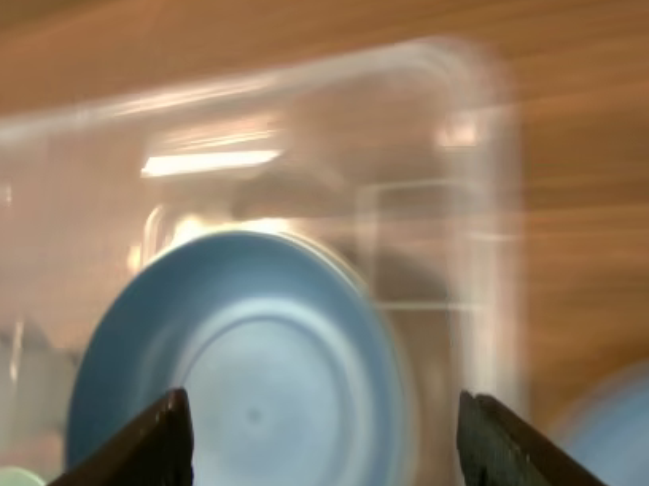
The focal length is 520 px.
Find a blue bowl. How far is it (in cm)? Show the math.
Pixel: (242, 323)
Endpoints: (85, 354), (403, 394)
Size in the image = √((403 - 85)² + (394 - 354)²) = 321 px
Real size ≈ 19.4 cm
Depth = focal length · real size / size in the image = 520 · 19.4 / 321 = 31.4 cm
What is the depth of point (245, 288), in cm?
33.5
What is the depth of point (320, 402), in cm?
31.4
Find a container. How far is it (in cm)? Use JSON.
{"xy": [345, 150], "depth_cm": 34.0}
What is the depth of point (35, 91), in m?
0.470
